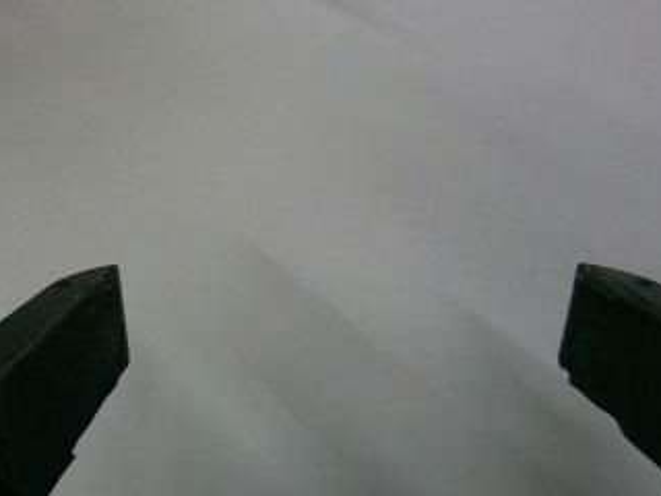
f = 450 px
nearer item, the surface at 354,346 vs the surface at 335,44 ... surface at 354,346
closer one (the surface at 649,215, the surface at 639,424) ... surface at 639,424
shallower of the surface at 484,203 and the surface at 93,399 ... surface at 93,399
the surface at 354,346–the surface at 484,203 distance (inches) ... 2.4
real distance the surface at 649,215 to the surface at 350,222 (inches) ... 3.4
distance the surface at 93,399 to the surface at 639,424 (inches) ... 3.5
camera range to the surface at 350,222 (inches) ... 5.6
